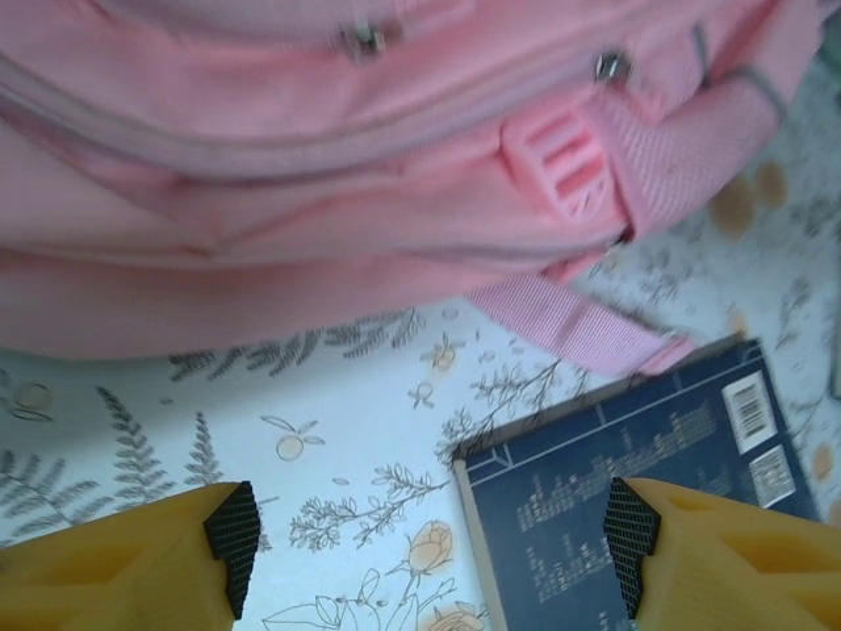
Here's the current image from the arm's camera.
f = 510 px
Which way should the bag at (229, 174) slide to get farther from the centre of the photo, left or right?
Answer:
Left
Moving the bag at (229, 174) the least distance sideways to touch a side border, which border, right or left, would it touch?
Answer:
Left
